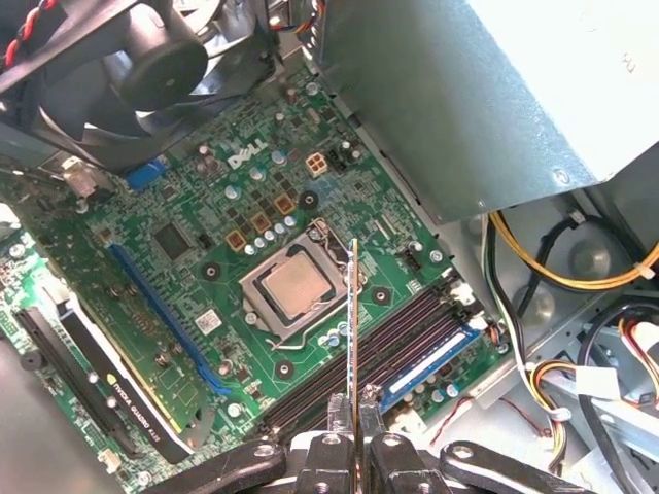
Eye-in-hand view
How far off is the CPU socket @ 293,290 from whoever took this picture? Report lengths in cm. Digits only.

24.8

Tell me how wide the CPU socket @ 293,290 is. Report lengths in cm. Digits only.

6.7

Let me check the distance from the CPU socket @ 293,290 to the motherboard @ 175,290. Report lengths in cm. Digits only.

7.3

Depth to the motherboard @ 175,290, please. Report lengths in cm. Digits only.

24.9

